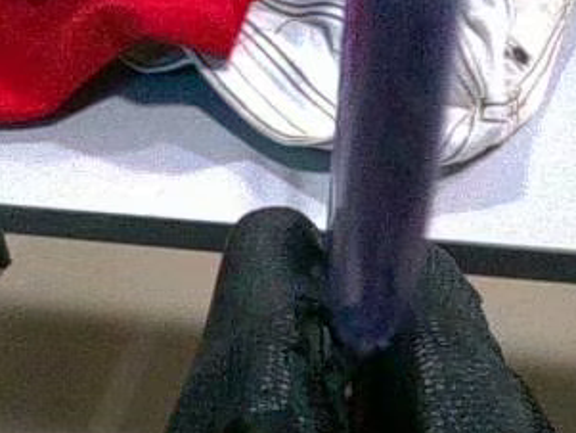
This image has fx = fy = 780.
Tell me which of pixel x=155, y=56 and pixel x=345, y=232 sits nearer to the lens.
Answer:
pixel x=345, y=232
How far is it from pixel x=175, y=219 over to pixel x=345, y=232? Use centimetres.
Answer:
21.3
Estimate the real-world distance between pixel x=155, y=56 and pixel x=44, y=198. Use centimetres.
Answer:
8.3
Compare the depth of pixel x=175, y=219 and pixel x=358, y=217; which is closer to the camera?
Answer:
pixel x=358, y=217
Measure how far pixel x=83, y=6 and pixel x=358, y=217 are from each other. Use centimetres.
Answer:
26.8
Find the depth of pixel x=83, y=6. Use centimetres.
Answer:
30.2
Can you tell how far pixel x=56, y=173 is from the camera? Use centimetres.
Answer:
29.3
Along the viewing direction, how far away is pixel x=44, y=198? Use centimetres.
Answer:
28.3
